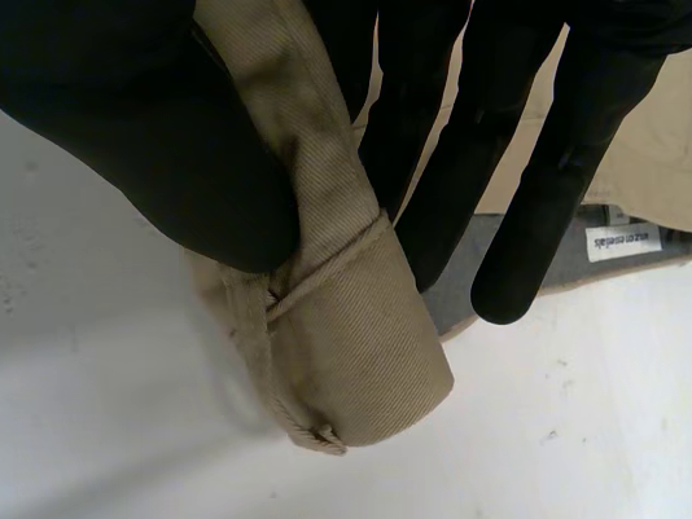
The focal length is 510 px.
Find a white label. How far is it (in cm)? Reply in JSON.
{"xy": [620, 241], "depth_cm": 27.5}
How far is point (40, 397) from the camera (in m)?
0.136
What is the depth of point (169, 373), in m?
0.153
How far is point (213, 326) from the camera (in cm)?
16.1
